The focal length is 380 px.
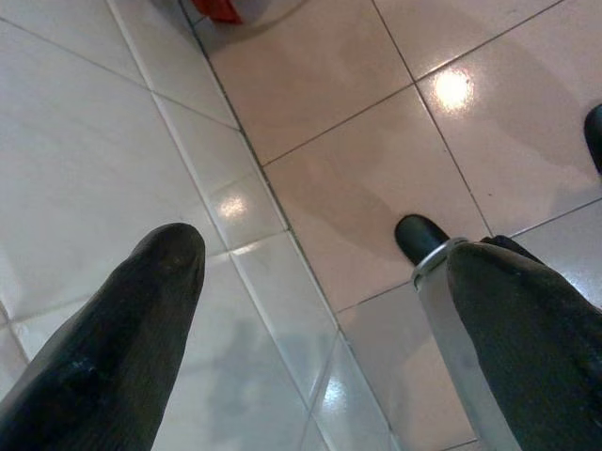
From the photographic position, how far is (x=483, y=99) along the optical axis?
594 mm

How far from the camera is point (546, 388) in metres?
0.066

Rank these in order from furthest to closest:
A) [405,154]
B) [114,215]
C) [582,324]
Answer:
[405,154] > [114,215] > [582,324]

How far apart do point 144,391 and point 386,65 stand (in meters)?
0.646

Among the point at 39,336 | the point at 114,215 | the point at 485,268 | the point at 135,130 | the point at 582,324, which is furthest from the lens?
the point at 135,130

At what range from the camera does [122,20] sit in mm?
443

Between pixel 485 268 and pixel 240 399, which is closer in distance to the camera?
pixel 485 268

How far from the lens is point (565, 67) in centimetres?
56.7

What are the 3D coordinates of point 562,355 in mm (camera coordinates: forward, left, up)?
(62, -41, -21)

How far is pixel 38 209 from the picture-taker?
229 mm

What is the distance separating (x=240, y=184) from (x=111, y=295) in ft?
1.625

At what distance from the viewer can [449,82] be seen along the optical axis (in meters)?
0.602

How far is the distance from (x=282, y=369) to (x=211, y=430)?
152 mm

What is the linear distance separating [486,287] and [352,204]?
56.9cm

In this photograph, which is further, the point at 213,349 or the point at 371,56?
the point at 371,56

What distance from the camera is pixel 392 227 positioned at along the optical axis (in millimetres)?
638

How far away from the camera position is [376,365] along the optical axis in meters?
0.660

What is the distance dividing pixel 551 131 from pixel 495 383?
62.0 centimetres

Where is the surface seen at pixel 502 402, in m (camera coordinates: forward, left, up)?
(0.080, -0.041, -0.037)

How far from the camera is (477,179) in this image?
1.982ft

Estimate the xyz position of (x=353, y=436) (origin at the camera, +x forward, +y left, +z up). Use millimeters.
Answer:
(514, -65, -281)

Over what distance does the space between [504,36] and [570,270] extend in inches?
14.60

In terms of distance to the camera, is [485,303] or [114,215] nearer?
[485,303]
